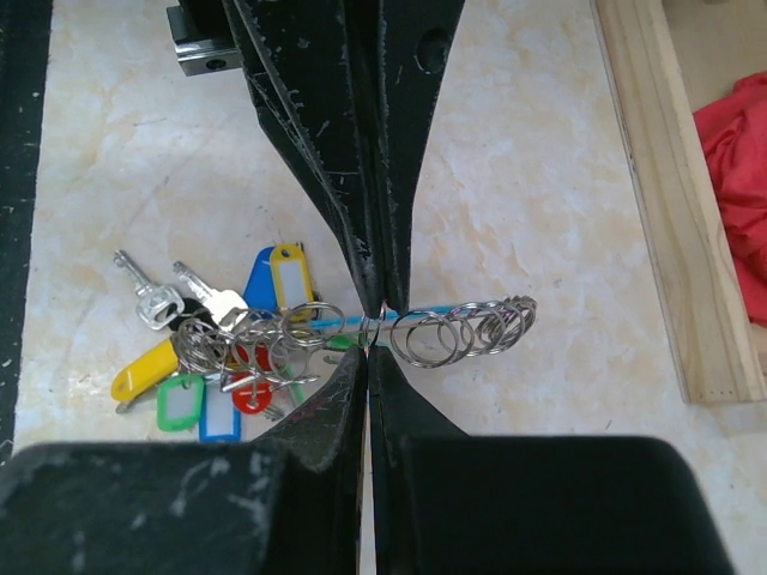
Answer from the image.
Is the green tag @ (180, 394) too big across to fit between gripper fingers set to 1 centimetre? Answer yes or no.
yes
Is it left or right that the blue tag @ (259, 296) needs to move in order to be horizontally centred in the image?
right
To get the blue tag @ (259, 296) to the green tag @ (180, 394), which way does it have to go in the frame: down or up?
down
